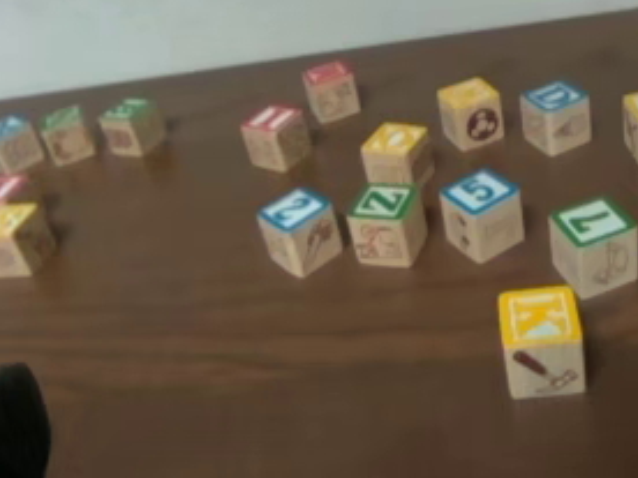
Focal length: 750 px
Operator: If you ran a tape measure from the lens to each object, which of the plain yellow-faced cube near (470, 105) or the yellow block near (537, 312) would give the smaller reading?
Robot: The yellow block
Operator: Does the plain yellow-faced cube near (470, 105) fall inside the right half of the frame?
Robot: Yes
